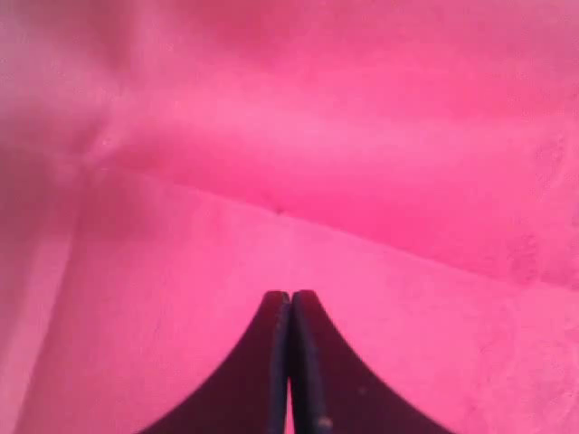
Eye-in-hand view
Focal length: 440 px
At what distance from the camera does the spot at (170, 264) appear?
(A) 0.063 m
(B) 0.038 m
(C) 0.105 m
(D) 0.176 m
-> D
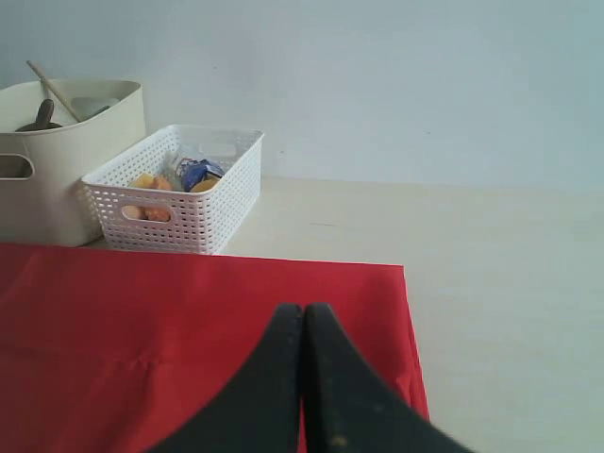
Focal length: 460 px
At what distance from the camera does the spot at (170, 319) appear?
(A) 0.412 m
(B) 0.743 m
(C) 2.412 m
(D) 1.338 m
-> A
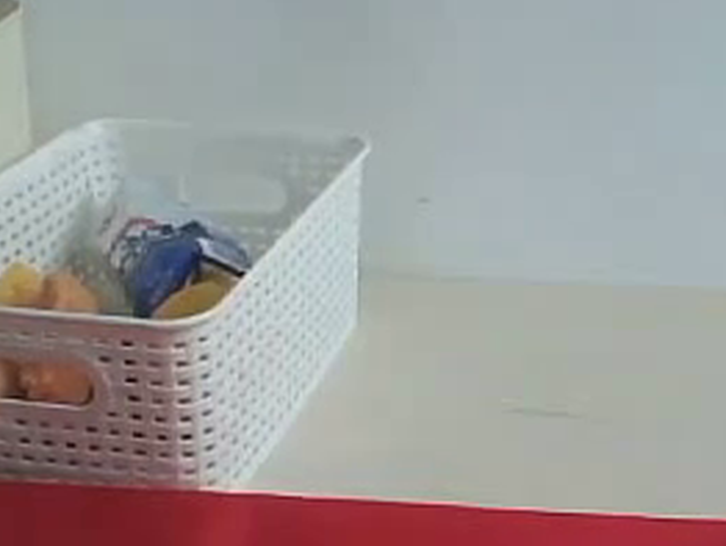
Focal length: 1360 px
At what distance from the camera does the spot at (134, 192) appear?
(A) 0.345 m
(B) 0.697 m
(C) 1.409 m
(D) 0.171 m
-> B
